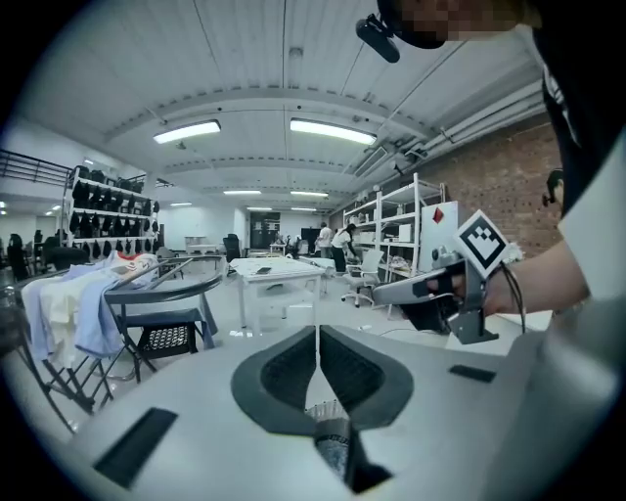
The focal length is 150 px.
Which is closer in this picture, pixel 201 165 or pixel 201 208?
pixel 201 165

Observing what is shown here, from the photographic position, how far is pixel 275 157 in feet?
9.946

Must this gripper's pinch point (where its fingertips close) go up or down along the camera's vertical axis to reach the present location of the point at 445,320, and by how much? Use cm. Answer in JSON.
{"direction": "down", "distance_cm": 4.8}

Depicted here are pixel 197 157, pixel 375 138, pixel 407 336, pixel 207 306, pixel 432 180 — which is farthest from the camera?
pixel 197 157

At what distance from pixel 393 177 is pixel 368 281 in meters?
2.495

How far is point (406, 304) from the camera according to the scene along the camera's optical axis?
0.187 metres

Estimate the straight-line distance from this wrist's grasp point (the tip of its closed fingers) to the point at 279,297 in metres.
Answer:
1.050

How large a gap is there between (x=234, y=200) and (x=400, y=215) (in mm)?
4746

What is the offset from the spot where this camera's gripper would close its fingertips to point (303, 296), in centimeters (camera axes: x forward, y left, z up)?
(104.3, 10.3, -29.6)

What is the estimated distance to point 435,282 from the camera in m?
0.153

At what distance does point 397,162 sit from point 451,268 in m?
3.214

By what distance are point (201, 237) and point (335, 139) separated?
4.845 m

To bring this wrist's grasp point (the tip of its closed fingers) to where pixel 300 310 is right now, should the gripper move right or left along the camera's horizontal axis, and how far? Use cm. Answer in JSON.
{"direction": "left", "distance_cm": 22.3}

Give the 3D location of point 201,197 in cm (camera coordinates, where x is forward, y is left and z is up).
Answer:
(403.0, 382.7, 185.8)

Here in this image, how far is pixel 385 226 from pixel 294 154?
2.524 m

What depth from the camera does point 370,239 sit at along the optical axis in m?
3.110

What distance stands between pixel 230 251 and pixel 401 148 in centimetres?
448.1

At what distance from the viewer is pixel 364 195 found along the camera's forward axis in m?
3.327

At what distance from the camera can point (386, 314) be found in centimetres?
194.1

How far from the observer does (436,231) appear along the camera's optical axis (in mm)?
1479

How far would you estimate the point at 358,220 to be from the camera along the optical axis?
3.747 m

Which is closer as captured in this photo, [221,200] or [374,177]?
[374,177]

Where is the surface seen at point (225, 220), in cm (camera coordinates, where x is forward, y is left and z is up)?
(437.6, 297.6, 105.9)

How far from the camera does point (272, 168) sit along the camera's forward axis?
10.940 ft

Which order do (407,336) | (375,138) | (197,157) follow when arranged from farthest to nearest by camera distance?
(197,157) > (375,138) > (407,336)

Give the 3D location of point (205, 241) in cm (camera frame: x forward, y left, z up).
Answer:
(427.8, 367.9, 38.4)

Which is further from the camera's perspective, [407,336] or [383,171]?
[383,171]
